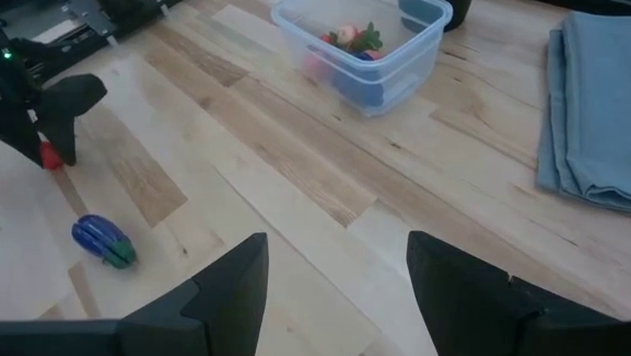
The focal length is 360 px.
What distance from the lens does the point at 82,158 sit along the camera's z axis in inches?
17.40

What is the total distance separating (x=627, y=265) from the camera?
0.874 ft

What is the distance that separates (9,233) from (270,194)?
305mm

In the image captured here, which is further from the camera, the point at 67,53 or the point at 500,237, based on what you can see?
the point at 67,53

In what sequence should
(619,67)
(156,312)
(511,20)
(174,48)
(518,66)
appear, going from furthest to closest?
(174,48) → (511,20) → (518,66) → (619,67) → (156,312)

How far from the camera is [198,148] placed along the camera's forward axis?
1.363 feet

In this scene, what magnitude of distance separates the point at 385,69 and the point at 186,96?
11.15 inches

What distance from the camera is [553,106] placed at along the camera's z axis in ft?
1.161

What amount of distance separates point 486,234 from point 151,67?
1.672ft

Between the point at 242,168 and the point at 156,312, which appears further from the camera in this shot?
the point at 242,168

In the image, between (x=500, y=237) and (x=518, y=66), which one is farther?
(x=518, y=66)

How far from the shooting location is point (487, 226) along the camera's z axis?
30.2 cm

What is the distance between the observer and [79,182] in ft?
1.366

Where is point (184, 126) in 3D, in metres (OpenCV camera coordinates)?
(-0.165, -0.065, 0.444)

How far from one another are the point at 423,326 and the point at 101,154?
1.365 ft

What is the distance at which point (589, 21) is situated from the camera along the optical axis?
0.387 meters

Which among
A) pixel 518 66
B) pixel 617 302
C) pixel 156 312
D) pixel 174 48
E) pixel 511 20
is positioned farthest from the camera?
pixel 174 48

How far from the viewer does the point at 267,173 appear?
0.375 meters

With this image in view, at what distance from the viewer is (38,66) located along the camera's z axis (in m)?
0.559

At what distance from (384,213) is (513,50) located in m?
0.266

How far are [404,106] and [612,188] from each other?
0.652 ft

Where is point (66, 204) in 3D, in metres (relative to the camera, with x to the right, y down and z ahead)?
(-0.288, 0.030, 0.399)

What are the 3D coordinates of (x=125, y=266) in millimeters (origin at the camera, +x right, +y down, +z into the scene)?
(-176, 82, 321)
